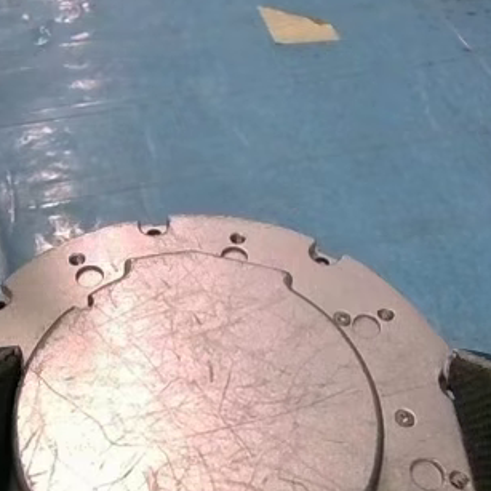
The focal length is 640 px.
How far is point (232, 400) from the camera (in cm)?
9.1
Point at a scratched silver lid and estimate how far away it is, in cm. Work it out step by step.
Pixel: (194, 437)
Endpoints: (16, 455), (463, 455)
Span in pixels = 463 - 16 = 447 px
Actual span ≈ 6.3 cm
Depth = focal length × actual span / span in pixels = 640 × 6.3 / 447 = 9.0 cm
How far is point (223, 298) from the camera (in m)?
0.103
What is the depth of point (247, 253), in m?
0.116
